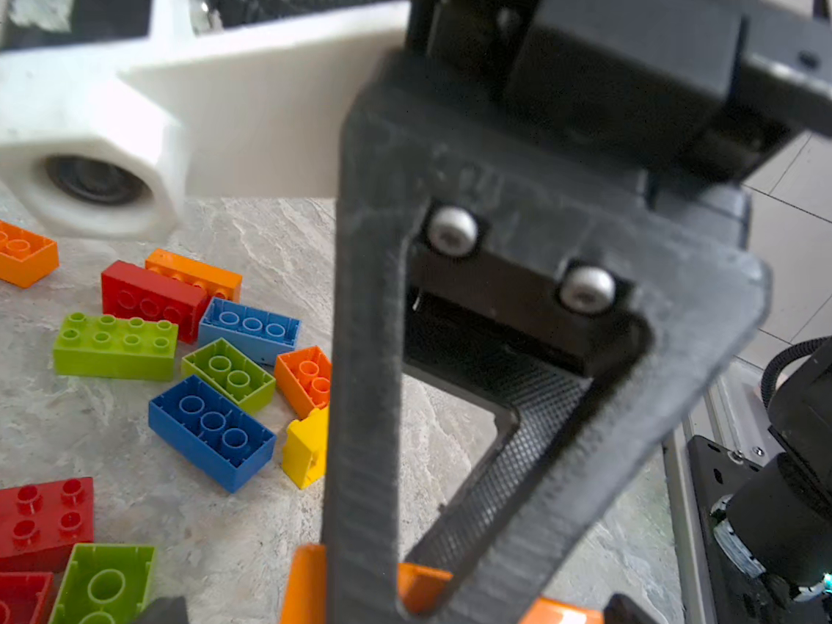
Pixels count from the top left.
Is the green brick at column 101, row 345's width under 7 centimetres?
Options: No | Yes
Yes
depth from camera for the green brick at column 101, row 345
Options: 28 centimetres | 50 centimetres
28 centimetres
